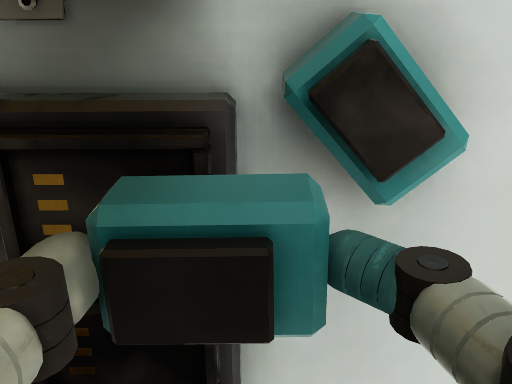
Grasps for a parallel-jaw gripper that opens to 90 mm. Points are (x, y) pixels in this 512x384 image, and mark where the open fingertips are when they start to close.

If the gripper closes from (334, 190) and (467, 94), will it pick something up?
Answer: Yes

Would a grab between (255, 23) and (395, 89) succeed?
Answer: No

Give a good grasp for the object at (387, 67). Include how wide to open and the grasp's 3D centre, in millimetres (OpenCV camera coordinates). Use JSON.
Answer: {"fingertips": [[312, 159], [438, 58]], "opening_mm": 83, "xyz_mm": [62, -43, 260]}

